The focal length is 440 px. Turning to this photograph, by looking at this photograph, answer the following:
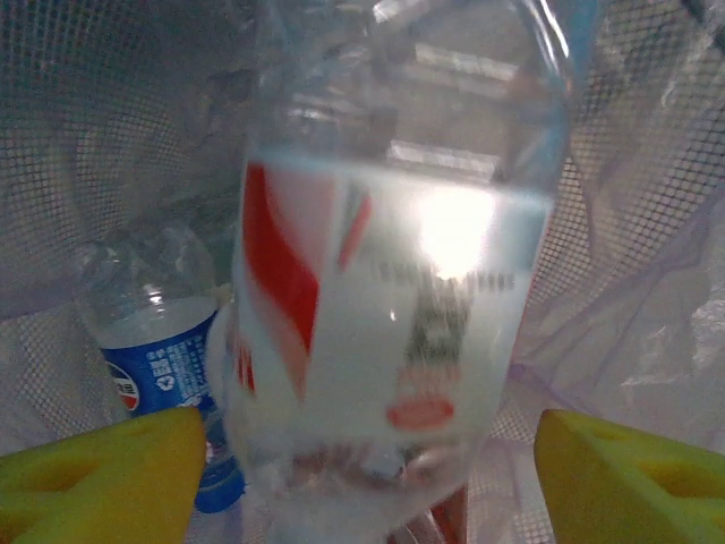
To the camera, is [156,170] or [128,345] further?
[156,170]

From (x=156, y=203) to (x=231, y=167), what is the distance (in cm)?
4.6

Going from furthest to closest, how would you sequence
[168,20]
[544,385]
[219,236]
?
1. [219,236]
2. [544,385]
3. [168,20]

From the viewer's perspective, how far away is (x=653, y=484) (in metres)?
0.062

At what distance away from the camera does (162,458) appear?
2.99 inches

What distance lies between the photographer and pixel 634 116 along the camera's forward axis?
5.99 inches

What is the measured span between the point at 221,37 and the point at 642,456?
0.187 m

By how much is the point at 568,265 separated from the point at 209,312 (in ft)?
0.550

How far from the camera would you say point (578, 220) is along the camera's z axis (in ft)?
0.616

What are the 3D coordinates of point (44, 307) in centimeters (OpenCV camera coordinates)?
(-12.5, 1.4, 17.2)

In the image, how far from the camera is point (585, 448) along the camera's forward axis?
0.074m

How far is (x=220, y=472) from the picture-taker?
0.760 ft

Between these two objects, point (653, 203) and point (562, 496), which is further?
point (653, 203)

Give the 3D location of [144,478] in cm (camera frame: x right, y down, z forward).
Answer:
(-3.5, 3.3, 7.0)

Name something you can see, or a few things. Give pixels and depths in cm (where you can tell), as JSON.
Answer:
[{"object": "clear red-labelled bottle", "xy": [397, 306]}, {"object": "blue-labelled bottle", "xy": [159, 363], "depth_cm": 19.8}]

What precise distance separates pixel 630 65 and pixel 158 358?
218 mm

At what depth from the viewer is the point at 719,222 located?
13.2cm

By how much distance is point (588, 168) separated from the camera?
175 millimetres
